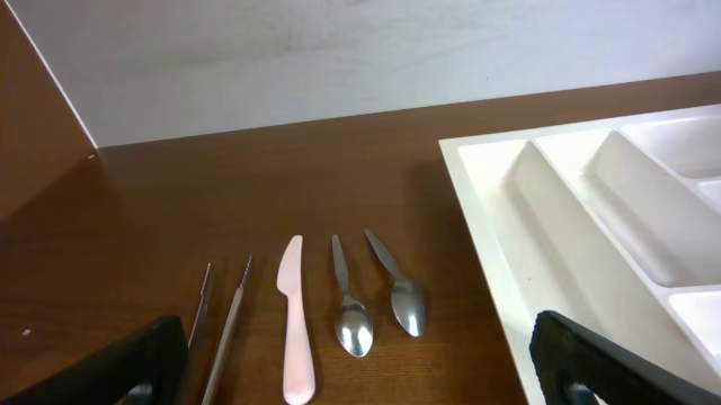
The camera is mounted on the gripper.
(1) What's the distance from the claw tips to the utensil @ [407, 294], in millimeters? Number only.
Solution: 196
(2) What forward distance along the gripper's axis separates the fingertips from the small spoon @ [354, 325], in millimeters? Number only.
Solution: 131
